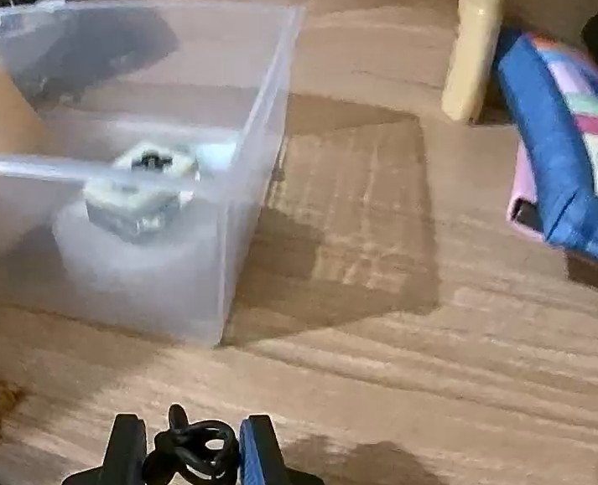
Looking at this photo, what's the depth of the spot at 186,251? (Unit: inches) Reply in plain English. Answer: The depth is 5.7 inches.
Which one's nearer, the spot at 367,46 or the spot at 279,263? Reply in plain English. Answer: The spot at 279,263, it seems.
Need the camera-distance difference: the spot at 95,43 minus the spot at 589,282. (Unit: inches) Reply in plain English. Answer: That's about 1.4 inches.
Now find how far the spot at 569,94 is from the spot at 279,263. (Unit: inches) Reply in plain English. Answer: About 6.5 inches apart.
Depth estimate for the spot at 357,397, please. (Unit: inches) Reply in plain English. Answer: 6.6 inches, roughly.
Estimate how far from the lens the spot at 569,94 is. (Unit: inches) Reply in plain English. Answer: Depth: 8.8 inches.
